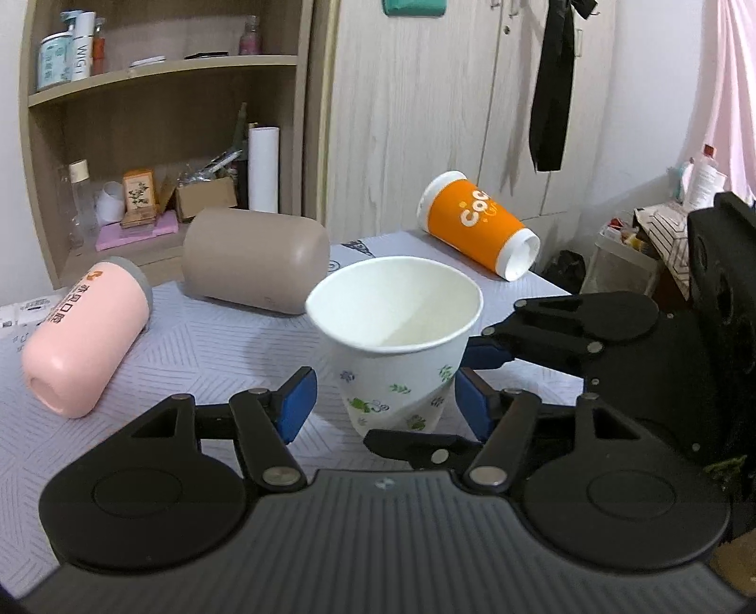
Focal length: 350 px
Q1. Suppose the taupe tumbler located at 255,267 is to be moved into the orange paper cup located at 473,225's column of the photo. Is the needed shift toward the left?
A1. no

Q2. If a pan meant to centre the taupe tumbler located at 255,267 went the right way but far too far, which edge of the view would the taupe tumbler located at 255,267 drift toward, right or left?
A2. right

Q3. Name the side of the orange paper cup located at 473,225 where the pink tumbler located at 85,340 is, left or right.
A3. left

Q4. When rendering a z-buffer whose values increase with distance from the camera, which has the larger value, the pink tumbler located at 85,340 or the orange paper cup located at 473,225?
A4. the orange paper cup

